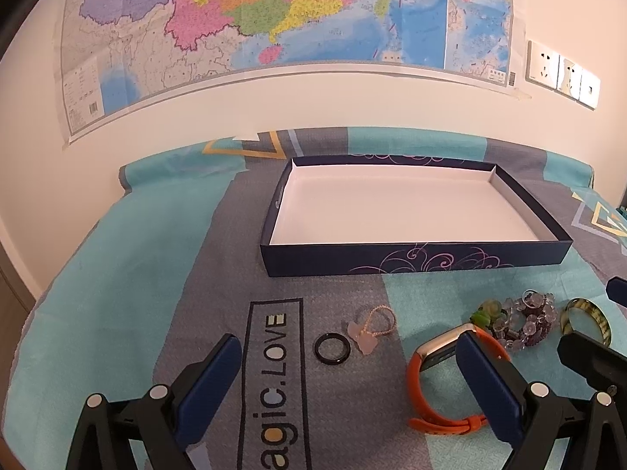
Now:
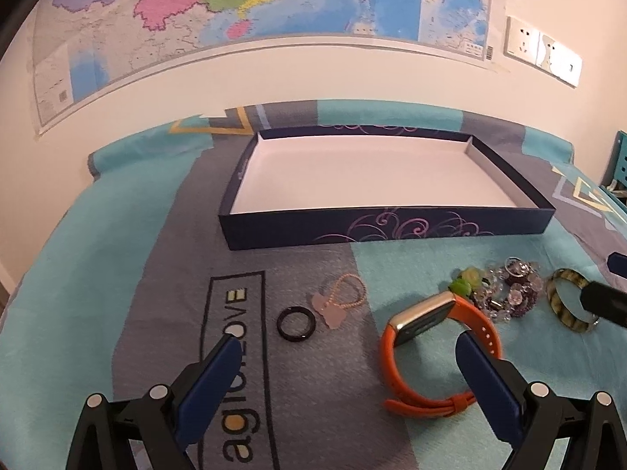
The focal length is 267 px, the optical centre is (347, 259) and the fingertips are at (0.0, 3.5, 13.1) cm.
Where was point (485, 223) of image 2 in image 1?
[506, 256]
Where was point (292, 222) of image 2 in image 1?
[329, 254]
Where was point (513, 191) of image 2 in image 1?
[534, 222]
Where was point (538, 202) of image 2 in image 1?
[557, 233]
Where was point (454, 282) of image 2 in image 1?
[476, 314]
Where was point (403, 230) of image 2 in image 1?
[431, 263]
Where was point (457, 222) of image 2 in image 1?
[480, 256]
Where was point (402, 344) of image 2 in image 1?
[426, 369]
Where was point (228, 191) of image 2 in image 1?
[267, 220]
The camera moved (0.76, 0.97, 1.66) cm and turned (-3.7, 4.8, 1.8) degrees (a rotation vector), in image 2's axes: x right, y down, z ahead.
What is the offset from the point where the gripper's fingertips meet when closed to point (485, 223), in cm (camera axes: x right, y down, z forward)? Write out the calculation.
Match in image 1: (506, 256)
Lens distortion: too large to triangulate
Depth by eye ≈ 19.8 cm
Right of the camera ≈ 11.3 cm
Down from the camera ≈ -3.0 cm
Offset = (right, down, depth) - fingertips = (11.3, -3.0, 19.8) - (0.0, 3.5, 13.1) = (11.3, -6.5, 6.7) cm
Between the fingers? no
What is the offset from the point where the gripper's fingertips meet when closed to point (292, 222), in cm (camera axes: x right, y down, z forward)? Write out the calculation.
Match in image 1: (329, 254)
Lens distortion: small
Without the rotation = (329, 254) rotated by (3.7, -4.8, -1.8) degrees = (306, 238)
Shift in y = 238 - 222 = 16 px
Pixels from centre = 238 - 259 = -21 px
Depth = (focal length * move down - pixels from centre * move ahead) / shift = (267 * 0.97 - (-21) * 1.66) / 16 = (258.99 - (-34.86)) / 16 = 293.85 / 16 = 18.4 cm
Right of the camera = (x - centre x) * depth / focal length = (292 - 347) * 18.4 / 267 = -3.8 cm
Down from the camera = (y - centre y) * depth / focal length = (222 - 259) * 18.4 / 267 = -2.5 cm
Offset = (right, down, depth) - fingertips = (-3.8, -2.5, 18.4) - (0.0, 3.5, 13.1) = (-3.8, -6.0, 5.3) cm
Between the fingers? no
